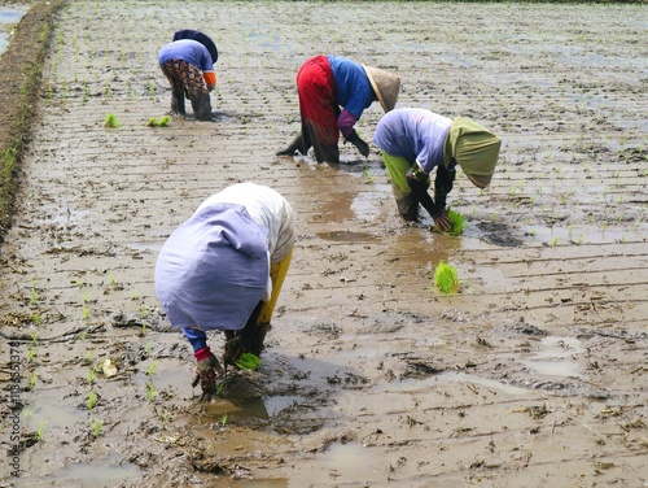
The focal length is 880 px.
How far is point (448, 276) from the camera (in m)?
5.234
